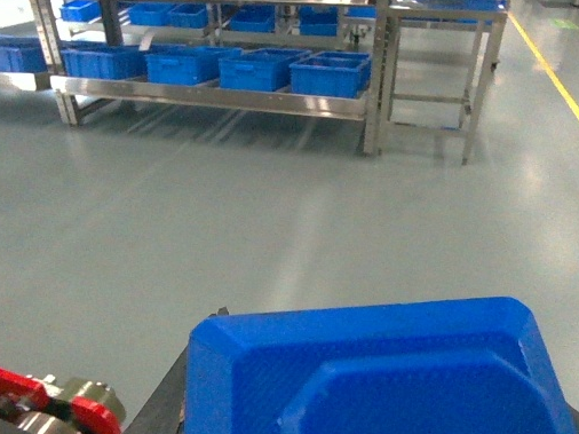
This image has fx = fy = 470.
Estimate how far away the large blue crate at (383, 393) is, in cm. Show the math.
Real size ≈ 5.1 cm
Edges: (187, 393), (562, 393)
Size in pixels = 562 − 187 = 375 px
Depth = focal length × real size ÷ size in pixels = 470 × 5.1 ÷ 375 = 6.4 cm
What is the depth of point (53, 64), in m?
2.765
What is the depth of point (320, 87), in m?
2.361
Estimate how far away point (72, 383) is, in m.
0.464
